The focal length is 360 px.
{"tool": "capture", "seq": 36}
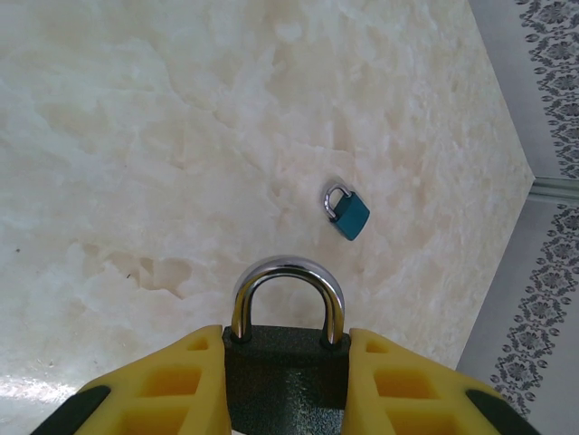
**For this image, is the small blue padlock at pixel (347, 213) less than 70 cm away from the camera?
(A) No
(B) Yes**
B

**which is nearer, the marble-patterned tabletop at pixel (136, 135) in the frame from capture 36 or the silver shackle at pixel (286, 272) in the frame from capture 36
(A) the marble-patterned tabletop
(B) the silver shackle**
B

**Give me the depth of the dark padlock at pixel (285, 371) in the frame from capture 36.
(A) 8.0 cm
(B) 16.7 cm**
A

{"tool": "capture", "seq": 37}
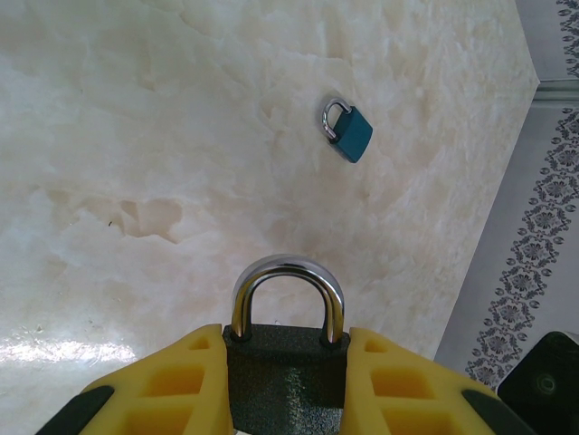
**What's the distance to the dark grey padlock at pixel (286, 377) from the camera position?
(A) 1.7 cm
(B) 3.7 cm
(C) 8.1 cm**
C

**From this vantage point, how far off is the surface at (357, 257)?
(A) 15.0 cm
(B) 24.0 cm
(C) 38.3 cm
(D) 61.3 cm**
C

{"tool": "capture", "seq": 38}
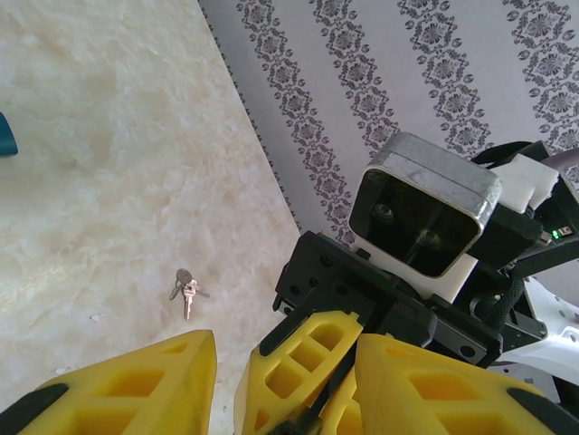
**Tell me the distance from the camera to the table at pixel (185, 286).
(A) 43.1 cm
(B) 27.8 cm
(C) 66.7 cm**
A

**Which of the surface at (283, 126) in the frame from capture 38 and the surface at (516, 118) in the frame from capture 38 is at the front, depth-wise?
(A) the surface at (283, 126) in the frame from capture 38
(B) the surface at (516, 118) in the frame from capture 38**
B

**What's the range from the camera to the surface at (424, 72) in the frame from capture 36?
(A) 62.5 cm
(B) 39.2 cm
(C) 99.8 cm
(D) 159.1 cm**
B

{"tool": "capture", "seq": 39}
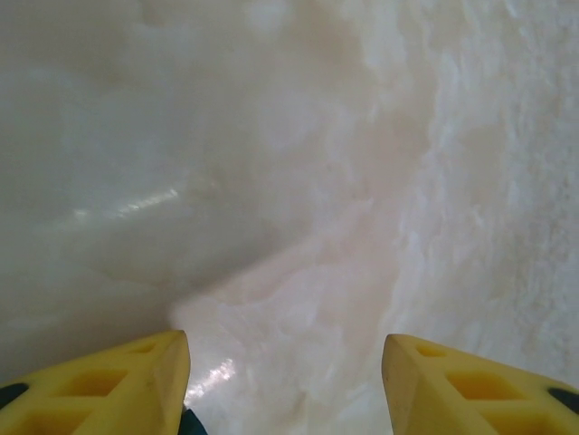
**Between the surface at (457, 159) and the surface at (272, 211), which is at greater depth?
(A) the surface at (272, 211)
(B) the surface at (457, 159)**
B

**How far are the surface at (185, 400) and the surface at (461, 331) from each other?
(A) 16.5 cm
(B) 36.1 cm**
A

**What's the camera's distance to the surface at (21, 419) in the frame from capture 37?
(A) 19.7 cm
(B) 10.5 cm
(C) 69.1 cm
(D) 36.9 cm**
A

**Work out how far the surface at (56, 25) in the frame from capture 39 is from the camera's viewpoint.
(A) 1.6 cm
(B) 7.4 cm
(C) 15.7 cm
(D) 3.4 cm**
B

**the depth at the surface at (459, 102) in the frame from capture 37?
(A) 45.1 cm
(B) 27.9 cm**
A

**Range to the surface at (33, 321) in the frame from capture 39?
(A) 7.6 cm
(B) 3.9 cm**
A

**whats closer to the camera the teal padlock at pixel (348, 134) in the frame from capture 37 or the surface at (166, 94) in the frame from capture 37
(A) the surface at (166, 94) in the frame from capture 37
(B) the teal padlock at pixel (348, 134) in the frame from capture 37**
A

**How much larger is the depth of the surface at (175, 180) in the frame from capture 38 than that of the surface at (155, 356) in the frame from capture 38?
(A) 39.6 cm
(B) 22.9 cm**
A

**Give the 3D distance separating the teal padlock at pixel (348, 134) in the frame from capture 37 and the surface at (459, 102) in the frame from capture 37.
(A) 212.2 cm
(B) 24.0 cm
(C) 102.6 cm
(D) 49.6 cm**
B

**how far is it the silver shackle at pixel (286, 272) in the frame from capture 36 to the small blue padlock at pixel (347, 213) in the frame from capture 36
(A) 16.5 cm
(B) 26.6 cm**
B

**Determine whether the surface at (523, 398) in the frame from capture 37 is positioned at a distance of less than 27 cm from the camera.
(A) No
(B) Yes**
B

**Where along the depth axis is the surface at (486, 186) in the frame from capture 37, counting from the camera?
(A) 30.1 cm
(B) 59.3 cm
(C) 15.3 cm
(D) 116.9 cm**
B

